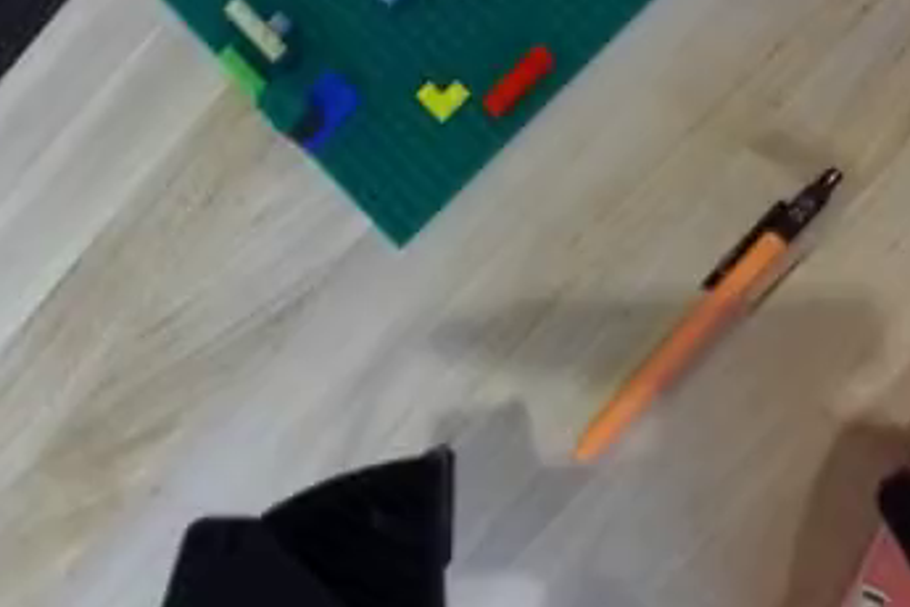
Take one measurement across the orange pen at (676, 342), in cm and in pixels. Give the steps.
Physical size ≈ 14.4 cm
Opposite edges: (576, 451), (837, 171)
Apparent size = √((837 - 576)² + (451 - 171)²) = 383 px
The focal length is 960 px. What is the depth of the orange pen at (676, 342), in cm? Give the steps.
Depth = focal length · physical size / apparent size = 960 · 14.4 / 383 = 36.1 cm
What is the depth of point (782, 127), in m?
0.38
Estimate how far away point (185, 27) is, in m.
0.42
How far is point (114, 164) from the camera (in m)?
0.42
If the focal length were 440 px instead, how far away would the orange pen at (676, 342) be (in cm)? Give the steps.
Depth = focal length · physical size / apparent size = 440 · 14.4 / 383 = 16.5 cm
